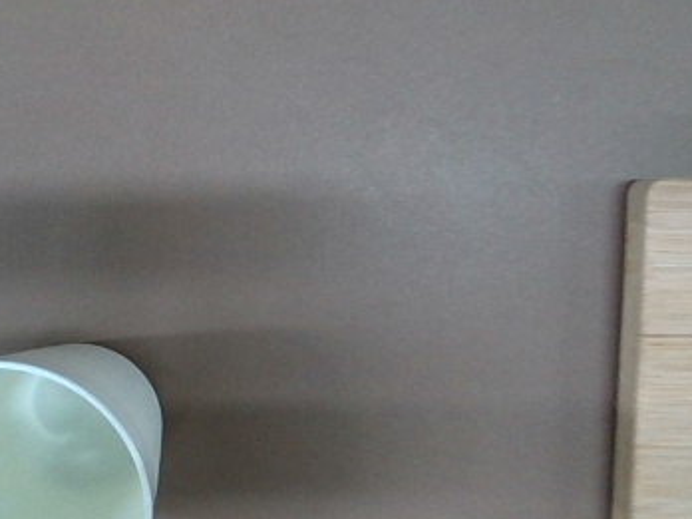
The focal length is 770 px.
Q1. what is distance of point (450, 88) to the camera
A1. approx. 26.7 cm

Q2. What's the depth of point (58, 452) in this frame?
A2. approx. 26.3 cm

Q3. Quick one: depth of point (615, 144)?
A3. approx. 27.2 cm

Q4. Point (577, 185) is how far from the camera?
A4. approx. 27.2 cm

